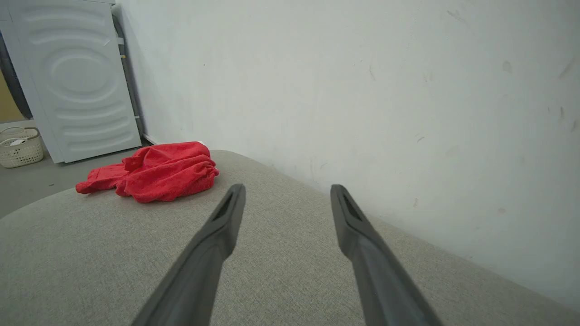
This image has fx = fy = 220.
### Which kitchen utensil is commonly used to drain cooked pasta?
A colander.

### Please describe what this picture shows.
Two dark grey gripper fingers extend over a grey fabric-like surface on which a crumpled red cloth lies, with a scuffed white wall behind it and a white panelled appliance and a light-coloured basket at the left.

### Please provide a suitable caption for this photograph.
A crumpled red cloth rests on a grey surface beside a white wall, ahead of an open gripper.

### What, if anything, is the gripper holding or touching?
The gripper does not appear to be holding anything, as its fingers are open and empty.

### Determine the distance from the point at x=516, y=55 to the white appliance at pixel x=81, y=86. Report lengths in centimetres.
approx. 172.0 cm

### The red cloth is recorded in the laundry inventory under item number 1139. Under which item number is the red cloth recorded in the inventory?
Item number 1139.

